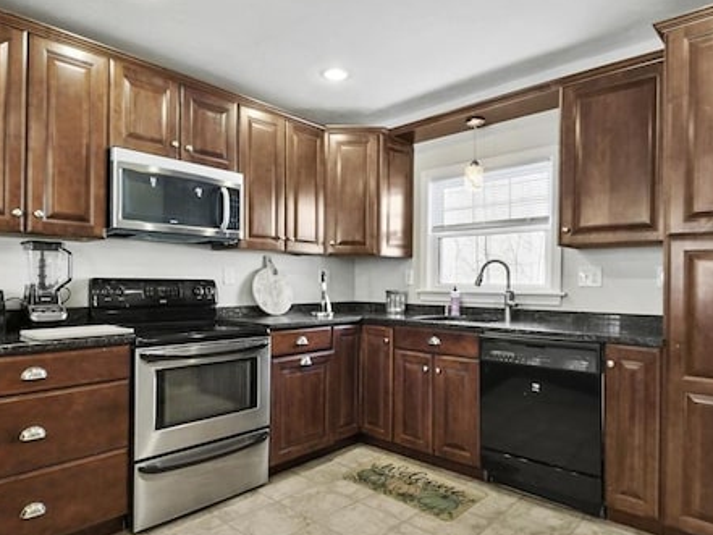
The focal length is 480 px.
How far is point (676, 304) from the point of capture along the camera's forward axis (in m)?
2.25

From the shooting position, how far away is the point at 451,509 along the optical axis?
8.28 feet

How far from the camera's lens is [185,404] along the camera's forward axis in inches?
95.6

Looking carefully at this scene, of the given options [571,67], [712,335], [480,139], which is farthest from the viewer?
[480,139]

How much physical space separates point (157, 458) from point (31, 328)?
93 centimetres

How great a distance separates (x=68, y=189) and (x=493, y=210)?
2.74m

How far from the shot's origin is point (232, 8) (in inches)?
94.1

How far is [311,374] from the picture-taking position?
10.3 ft

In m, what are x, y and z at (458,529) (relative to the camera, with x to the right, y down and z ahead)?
(0.49, 1.27, 2.32)

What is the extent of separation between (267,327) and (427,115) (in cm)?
214

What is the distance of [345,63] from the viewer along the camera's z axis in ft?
9.97

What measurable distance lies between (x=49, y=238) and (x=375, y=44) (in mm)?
2091

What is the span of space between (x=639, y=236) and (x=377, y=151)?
1.92 metres

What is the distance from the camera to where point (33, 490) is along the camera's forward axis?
1940mm

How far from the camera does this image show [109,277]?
280cm

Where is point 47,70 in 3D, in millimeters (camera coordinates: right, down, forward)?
(-1486, -945, 2319)

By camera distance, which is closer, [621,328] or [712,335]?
[712,335]

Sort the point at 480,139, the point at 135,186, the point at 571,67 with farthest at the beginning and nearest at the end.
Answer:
the point at 480,139
the point at 571,67
the point at 135,186

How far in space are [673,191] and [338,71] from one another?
2.01 m

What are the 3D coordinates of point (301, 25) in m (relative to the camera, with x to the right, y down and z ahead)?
(-0.29, -1.26, 2.56)

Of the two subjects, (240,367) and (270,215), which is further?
(270,215)

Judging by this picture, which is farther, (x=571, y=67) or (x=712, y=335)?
(x=571, y=67)

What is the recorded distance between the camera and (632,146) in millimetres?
2624
